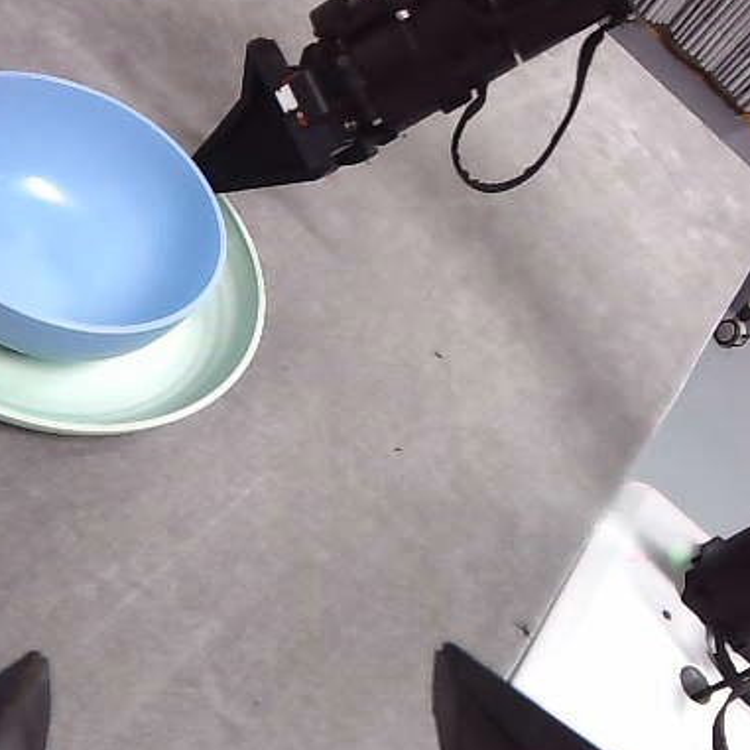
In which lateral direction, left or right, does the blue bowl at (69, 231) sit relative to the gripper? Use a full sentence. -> To grasp the blue bowl at (69, 231), the jaws have to slide left.
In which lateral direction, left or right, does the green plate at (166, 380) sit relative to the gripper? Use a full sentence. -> To grasp the green plate at (166, 380), the jaws have to slide left.
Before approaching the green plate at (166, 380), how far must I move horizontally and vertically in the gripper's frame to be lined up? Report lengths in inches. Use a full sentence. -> The alignment correction needed for the green plate at (166, 380) in gripper coordinates is 1.5 in to the left and 1.5 in down.
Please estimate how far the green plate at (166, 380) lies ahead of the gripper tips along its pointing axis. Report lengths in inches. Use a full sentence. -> The green plate at (166, 380) lies ahead of the gripper tips, along the gripper axis, by 11.5 in.
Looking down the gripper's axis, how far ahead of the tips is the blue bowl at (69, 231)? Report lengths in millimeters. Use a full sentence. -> The blue bowl at (69, 231) lies ahead of the gripper tips, along the gripper axis, by 339 mm.
